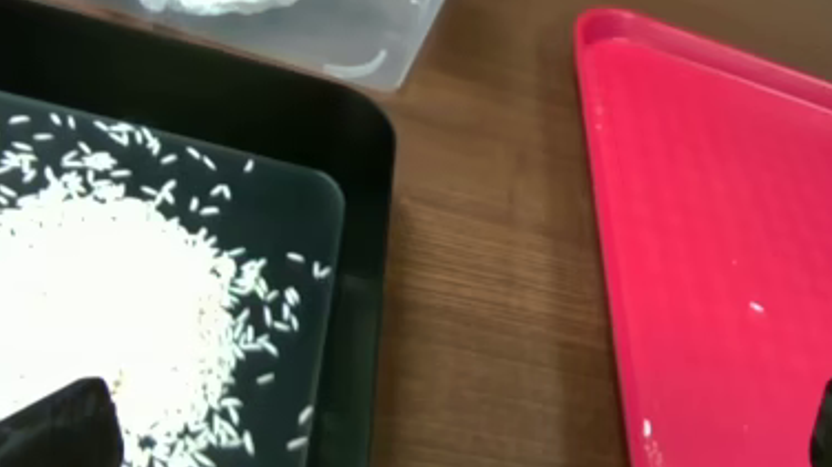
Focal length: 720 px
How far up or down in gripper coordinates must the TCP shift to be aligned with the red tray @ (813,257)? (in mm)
down: 144
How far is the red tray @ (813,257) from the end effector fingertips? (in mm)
345
